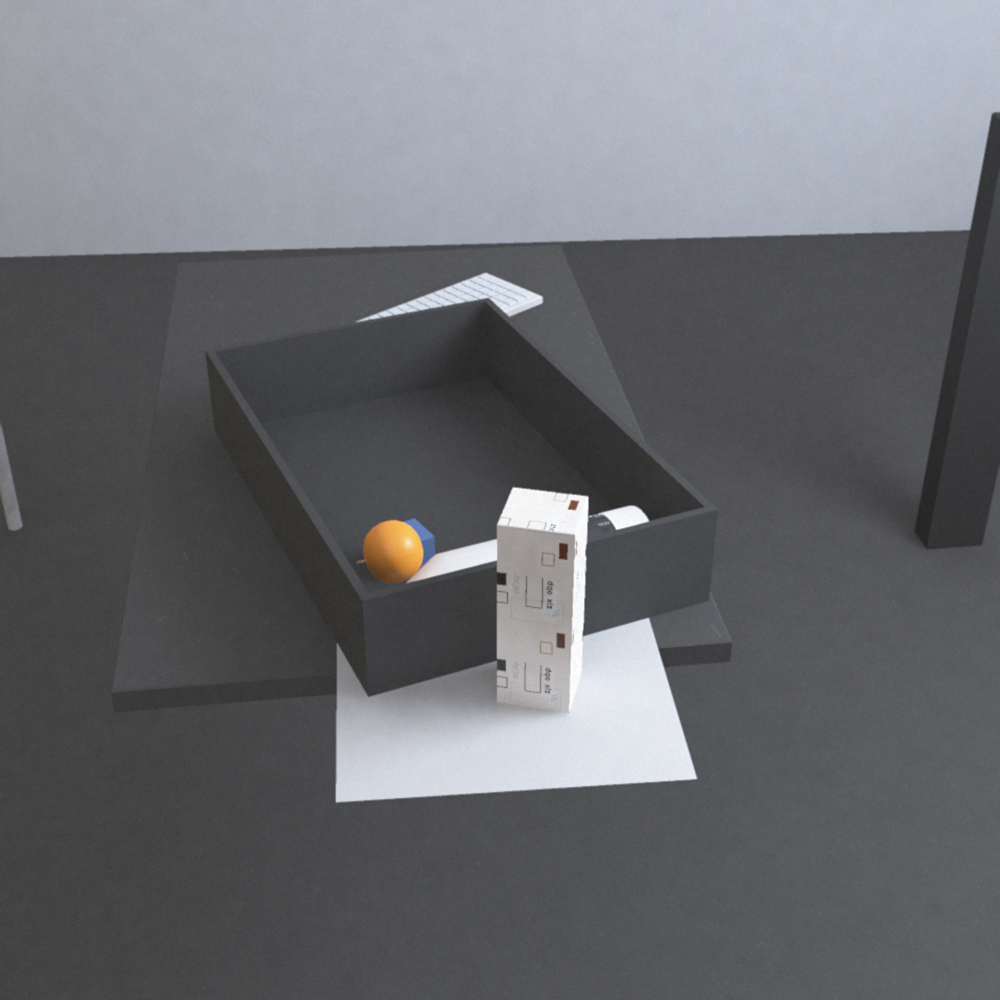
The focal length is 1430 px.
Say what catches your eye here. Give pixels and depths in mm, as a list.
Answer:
- box [540, 598]: 1357 mm

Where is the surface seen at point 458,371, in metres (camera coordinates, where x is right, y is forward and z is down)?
(-0.058, 2.011, -0.181)

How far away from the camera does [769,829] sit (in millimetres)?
2226

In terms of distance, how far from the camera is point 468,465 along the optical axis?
1827 mm

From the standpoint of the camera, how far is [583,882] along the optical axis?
6.999 ft

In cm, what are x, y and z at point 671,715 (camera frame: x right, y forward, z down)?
(17.0, 142.1, 21.4)

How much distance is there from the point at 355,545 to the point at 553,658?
0.370 meters

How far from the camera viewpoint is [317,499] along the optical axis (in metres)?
1.757

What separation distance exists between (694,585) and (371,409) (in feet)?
1.940

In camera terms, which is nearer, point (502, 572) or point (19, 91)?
point (502, 572)

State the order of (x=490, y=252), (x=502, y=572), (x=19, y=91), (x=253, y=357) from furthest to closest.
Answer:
(x=19, y=91)
(x=490, y=252)
(x=253, y=357)
(x=502, y=572)

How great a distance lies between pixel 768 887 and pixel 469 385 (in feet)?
2.841

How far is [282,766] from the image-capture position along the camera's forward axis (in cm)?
234.5

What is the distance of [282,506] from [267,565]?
74mm

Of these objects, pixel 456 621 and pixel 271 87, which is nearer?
pixel 456 621

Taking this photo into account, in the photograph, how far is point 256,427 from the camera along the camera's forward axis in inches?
65.78

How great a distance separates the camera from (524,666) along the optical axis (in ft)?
4.610

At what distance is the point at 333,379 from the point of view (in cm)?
193.3
